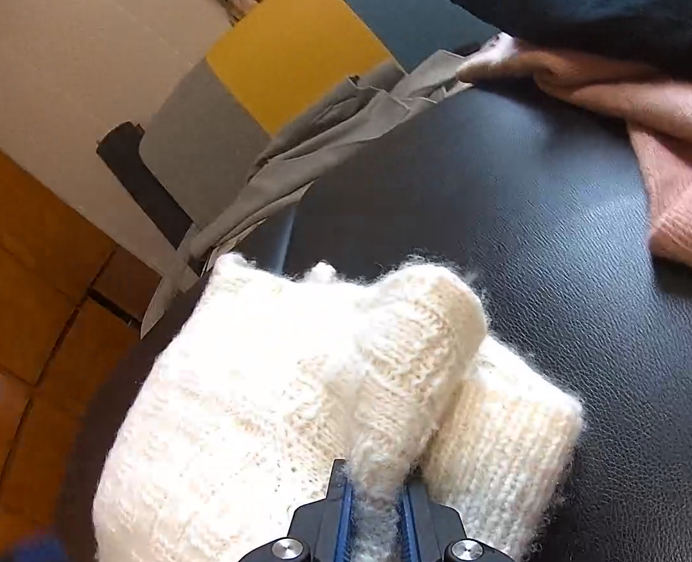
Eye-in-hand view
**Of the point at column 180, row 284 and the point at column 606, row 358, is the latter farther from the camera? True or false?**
False.

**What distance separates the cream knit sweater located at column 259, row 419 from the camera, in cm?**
14.3 centimetres.

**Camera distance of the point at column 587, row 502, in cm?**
12.3 centimetres.

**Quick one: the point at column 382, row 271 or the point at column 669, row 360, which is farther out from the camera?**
The point at column 382, row 271.

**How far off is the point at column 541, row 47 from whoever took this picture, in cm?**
31.6 centimetres.

